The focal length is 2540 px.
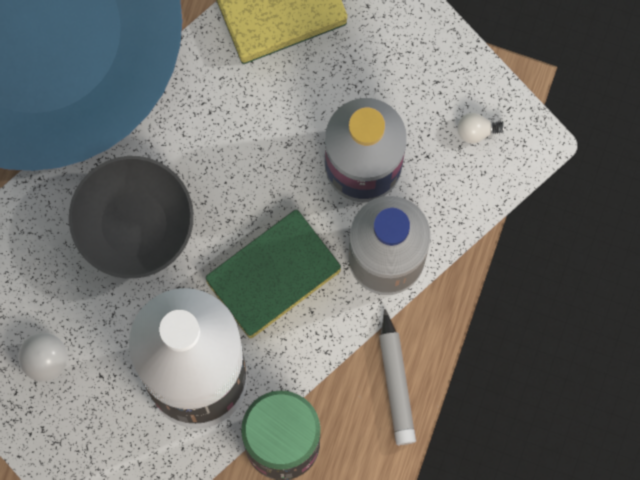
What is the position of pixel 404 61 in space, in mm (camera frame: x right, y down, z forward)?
(76, -161, 2287)

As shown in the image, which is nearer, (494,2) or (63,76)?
(63,76)

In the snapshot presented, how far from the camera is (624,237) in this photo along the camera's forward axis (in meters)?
3.07

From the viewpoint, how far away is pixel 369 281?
2.20m

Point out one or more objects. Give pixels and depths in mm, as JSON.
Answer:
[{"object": "bulb", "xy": [477, 127], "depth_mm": 2250}, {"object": "bottle", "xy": [364, 149], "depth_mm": 2132}]

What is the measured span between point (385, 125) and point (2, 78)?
1.223ft

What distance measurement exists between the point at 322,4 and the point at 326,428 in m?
0.38

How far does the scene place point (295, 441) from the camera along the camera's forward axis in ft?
6.91

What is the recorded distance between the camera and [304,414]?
83.03 inches

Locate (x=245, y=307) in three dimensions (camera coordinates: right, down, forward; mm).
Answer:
(-65, 59, 2223)

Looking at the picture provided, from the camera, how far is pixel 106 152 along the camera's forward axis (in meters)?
2.27

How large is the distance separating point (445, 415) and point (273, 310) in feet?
2.77

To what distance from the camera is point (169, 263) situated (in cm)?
221.6

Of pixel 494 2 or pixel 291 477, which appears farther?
pixel 494 2

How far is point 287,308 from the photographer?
87.61 inches

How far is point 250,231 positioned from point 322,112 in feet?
0.41

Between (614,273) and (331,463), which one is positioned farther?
(614,273)

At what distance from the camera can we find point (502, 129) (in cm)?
226.0
